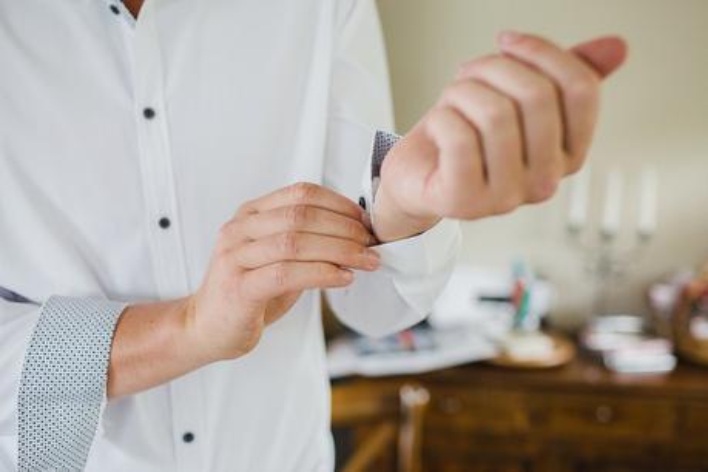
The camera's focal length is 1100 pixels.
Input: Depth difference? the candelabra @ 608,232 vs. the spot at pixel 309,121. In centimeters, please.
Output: 130 cm, approximately.
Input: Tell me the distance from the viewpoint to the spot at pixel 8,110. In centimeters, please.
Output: Maybe 143 cm.
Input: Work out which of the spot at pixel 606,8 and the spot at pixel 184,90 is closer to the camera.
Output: The spot at pixel 184,90, by the look of it.
